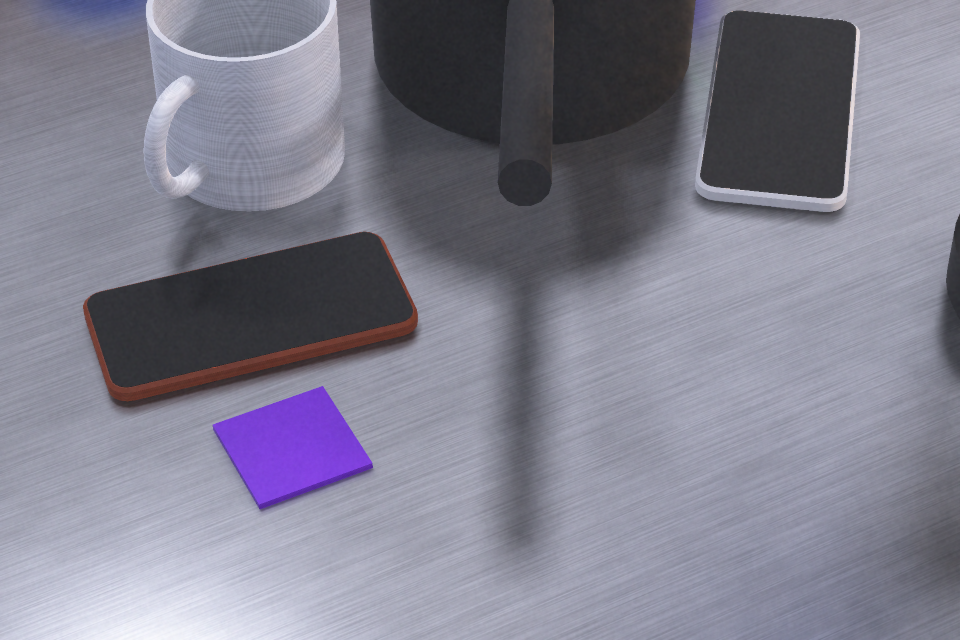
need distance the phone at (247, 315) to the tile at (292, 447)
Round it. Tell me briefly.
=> Roughly 8 cm.
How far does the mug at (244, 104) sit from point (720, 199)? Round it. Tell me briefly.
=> approx 23 cm
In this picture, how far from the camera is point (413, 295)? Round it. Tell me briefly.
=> Roughly 103 cm.
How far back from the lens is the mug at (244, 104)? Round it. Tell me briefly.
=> Close to 103 cm.
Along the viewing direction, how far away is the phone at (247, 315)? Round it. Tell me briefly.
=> Somewhere near 101 cm.
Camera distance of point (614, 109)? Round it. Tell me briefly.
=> It's about 111 cm away.
